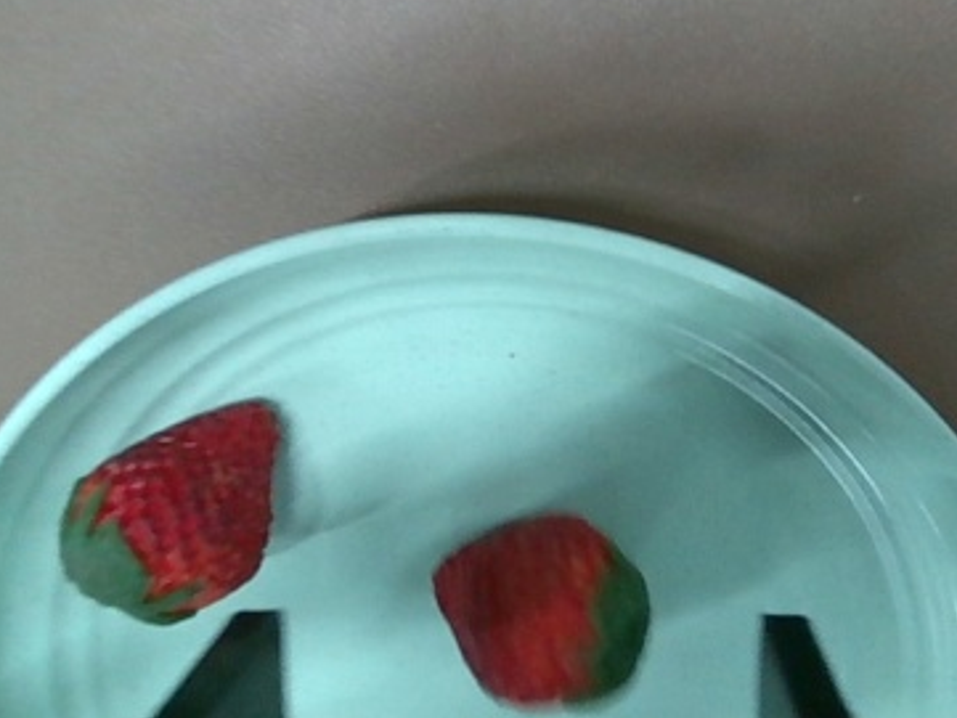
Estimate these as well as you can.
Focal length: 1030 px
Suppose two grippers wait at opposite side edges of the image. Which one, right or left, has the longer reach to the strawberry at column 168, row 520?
Right.
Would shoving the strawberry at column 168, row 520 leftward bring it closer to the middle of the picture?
No.
